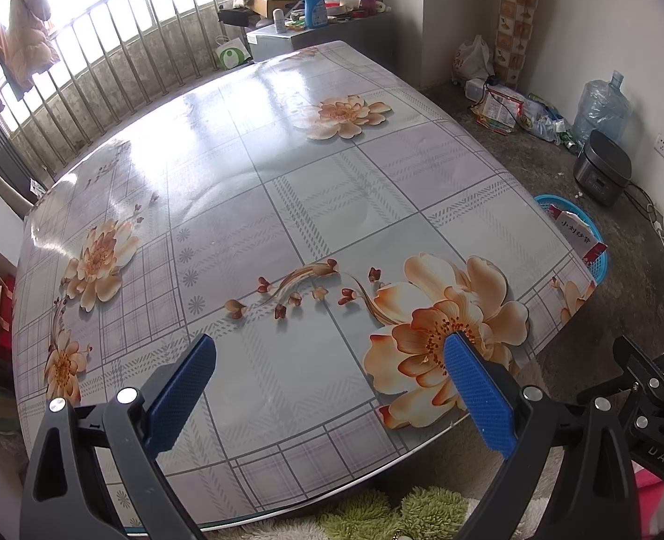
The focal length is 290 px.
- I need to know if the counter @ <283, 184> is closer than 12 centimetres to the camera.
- No.
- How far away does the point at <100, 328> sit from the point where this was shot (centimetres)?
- 19.6 centimetres.
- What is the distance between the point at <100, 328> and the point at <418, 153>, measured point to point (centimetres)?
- 34.7 centimetres.
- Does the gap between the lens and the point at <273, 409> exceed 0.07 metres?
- Yes.
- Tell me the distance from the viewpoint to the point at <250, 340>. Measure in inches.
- 7.2 inches.
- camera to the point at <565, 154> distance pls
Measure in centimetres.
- 90.7 centimetres.
